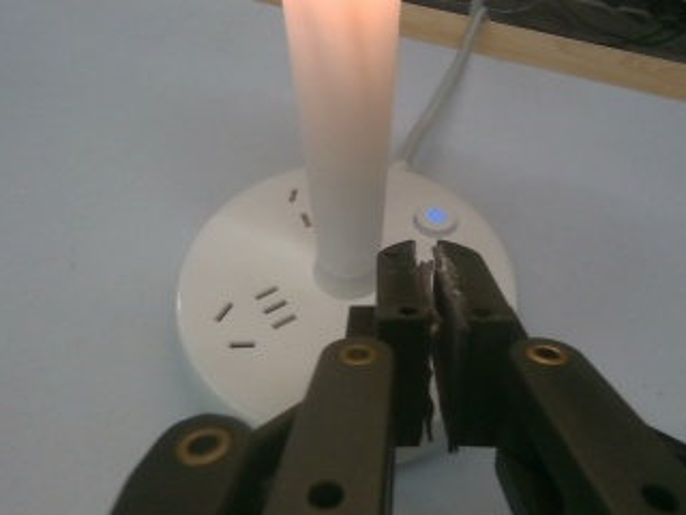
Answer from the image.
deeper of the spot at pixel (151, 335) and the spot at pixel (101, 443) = spot at pixel (151, 335)
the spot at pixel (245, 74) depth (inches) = 11.5
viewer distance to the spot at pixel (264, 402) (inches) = 5.2
